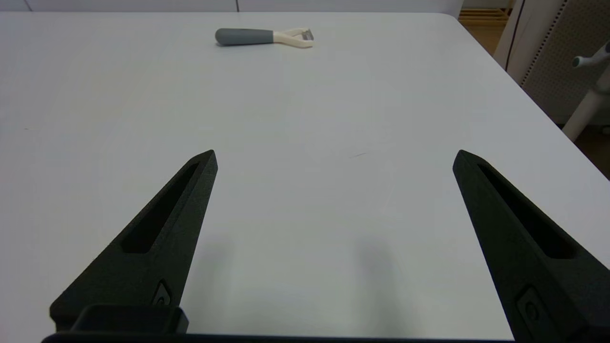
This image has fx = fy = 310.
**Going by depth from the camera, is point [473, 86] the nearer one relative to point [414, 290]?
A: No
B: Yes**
A

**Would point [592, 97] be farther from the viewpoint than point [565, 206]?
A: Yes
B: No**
A

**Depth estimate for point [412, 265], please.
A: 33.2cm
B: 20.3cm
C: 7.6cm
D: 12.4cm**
B

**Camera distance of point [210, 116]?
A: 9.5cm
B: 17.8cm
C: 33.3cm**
C

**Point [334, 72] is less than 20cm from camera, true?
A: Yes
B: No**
B

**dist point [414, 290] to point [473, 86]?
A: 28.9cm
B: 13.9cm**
A

